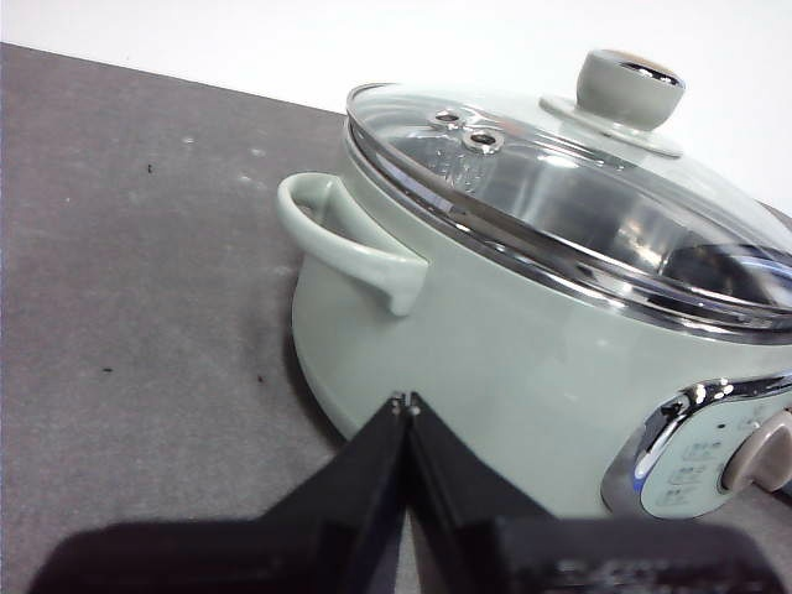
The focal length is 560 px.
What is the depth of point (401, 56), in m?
0.730
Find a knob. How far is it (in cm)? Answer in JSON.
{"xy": [625, 89], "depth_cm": 23.9}
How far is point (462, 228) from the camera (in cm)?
19.7
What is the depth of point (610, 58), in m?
0.242
